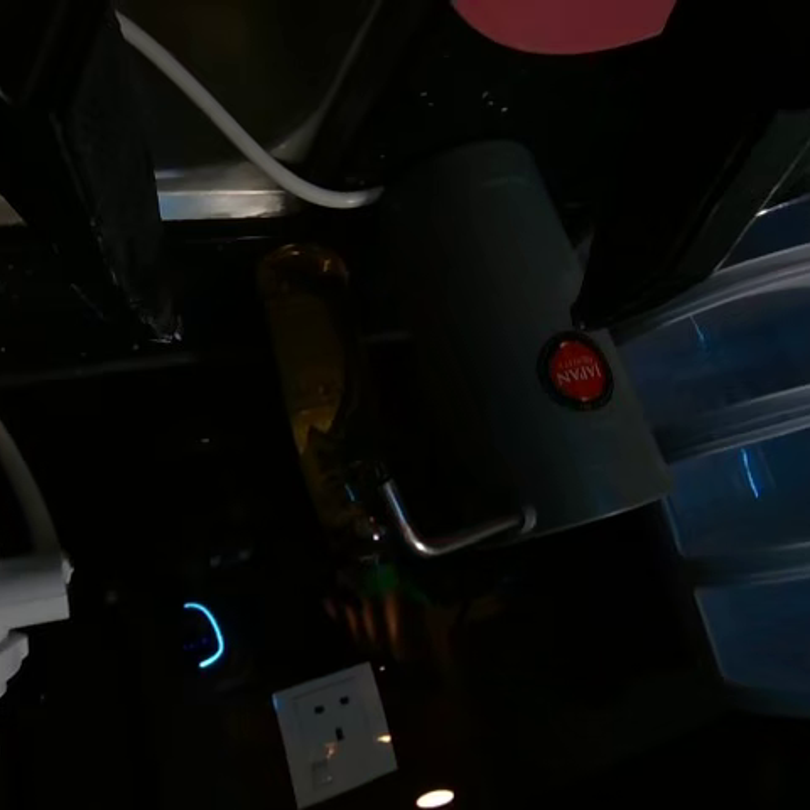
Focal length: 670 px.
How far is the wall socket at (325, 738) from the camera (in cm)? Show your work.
Physical span ≈ 7.8 cm
Opposite edges: (286, 749), (387, 721)
Span in the image = √((387 − 286)² + (749 − 721)²) = 105 px
Distance from the camera = focal length × physical span ÷ span in the image = 670 × 7.8 ÷ 105 = 49.8 cm
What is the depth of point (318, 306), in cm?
52.9
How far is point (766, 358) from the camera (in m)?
0.527
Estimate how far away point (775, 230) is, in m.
0.503
